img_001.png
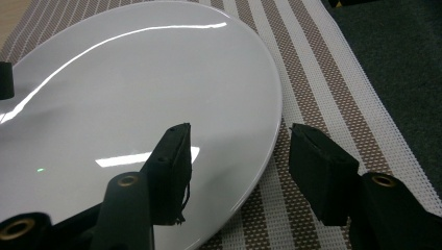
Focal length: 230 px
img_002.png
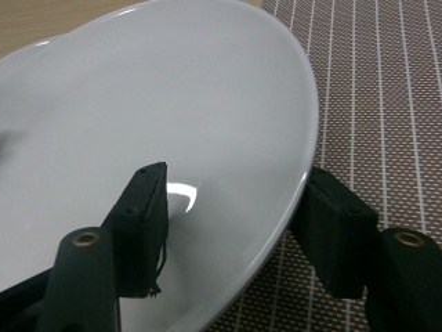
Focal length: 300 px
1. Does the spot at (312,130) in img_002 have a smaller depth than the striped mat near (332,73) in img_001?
yes
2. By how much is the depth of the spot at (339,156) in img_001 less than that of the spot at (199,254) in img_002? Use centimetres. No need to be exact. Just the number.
2
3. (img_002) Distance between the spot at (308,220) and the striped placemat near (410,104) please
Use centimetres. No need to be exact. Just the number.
10
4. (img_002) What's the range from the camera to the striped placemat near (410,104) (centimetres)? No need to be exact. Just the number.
15
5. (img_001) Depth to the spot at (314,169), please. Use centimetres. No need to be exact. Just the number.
7
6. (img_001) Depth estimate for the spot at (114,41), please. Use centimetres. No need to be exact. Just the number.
20
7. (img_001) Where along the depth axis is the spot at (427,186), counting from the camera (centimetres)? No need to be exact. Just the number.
10
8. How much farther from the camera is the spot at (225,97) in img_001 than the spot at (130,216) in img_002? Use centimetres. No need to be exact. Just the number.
8
